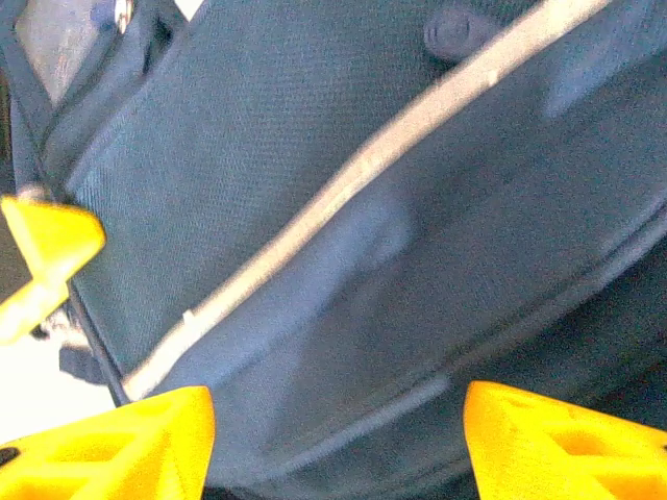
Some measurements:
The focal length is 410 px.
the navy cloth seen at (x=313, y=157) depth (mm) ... 134
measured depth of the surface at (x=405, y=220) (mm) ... 116
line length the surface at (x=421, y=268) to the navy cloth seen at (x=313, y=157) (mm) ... 51
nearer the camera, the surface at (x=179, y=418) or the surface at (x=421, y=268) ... surface at (x=179, y=418)
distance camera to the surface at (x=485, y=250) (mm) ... 108
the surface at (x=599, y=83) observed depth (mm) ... 97
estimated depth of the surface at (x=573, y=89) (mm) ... 98
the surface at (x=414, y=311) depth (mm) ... 115
